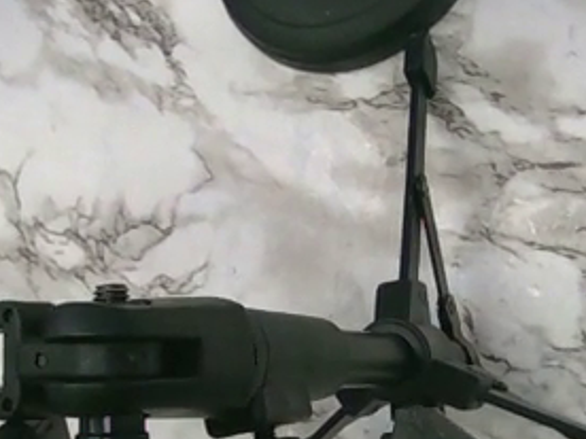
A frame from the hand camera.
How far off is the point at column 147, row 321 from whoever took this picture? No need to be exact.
0.12 metres
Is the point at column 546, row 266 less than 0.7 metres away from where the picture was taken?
yes
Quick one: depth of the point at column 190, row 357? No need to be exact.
0.13 metres
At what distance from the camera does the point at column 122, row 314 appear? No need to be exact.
0.12 metres
